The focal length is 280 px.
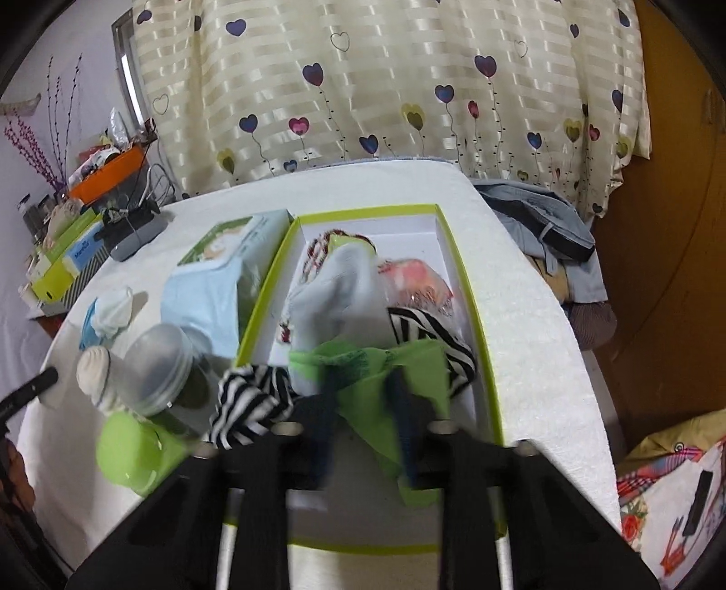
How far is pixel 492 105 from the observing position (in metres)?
0.531

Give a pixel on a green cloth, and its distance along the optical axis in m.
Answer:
(425, 372), 0.125 m

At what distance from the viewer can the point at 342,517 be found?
0.398 feet

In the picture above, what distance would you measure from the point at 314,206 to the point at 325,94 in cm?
40.0

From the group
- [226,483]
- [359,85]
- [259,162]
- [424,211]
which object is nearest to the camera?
[226,483]

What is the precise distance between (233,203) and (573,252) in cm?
65.1

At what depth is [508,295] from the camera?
0.700 ft

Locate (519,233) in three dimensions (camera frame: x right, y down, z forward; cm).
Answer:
(33.0, -14.7, 50.1)

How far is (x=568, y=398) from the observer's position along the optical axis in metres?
0.144

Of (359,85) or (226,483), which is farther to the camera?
(359,85)

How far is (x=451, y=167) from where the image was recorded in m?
0.420

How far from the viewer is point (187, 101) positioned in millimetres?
425

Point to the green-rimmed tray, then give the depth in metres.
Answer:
(466, 292), 0.187 metres

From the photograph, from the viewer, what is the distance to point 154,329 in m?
0.163

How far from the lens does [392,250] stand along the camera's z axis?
10.72 inches

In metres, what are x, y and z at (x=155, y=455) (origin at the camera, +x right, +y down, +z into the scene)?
(-0.120, 0.088, 0.112)

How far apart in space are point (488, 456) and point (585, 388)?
14.7 cm

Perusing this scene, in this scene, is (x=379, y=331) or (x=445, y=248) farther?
(x=445, y=248)

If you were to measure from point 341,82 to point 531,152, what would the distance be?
51.7 cm
